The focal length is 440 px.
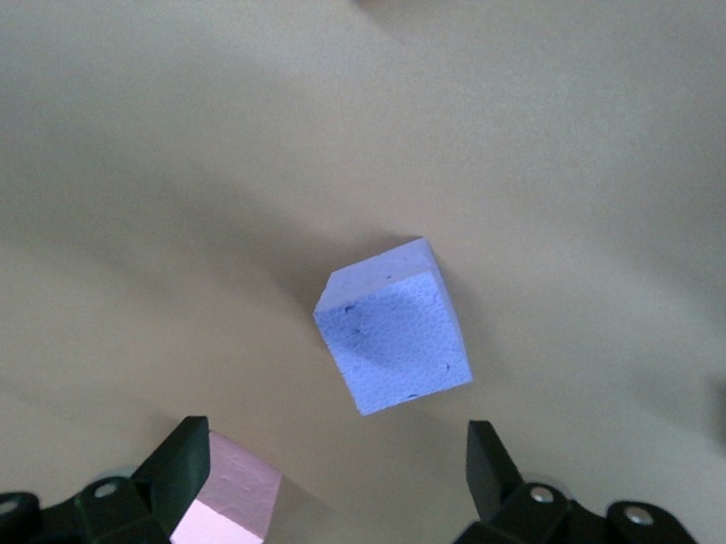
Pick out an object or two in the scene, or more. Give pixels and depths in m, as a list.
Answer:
- pink cube (226, 504): 0.259 m

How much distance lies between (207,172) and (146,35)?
73 mm

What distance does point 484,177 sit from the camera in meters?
0.237

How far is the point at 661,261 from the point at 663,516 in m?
0.192

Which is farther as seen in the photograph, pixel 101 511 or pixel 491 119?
pixel 491 119

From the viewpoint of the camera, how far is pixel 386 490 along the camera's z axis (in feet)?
1.029

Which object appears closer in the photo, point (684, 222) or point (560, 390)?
point (684, 222)

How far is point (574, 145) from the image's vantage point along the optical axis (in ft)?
0.748

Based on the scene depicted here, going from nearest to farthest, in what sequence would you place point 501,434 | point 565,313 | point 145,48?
point 145,48
point 565,313
point 501,434

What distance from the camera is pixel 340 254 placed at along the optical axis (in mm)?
256

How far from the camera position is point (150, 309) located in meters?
0.276

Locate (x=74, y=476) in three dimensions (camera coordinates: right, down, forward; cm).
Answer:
(-21.9, 15.0, 32.7)

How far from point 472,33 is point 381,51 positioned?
0.148 feet

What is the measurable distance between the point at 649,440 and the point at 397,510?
0.586 feet

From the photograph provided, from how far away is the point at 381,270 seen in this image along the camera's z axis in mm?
221

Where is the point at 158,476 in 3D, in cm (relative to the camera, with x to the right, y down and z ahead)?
(-5.5, 5.3, 11.5)

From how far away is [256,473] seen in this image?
299 millimetres

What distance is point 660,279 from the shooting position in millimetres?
249
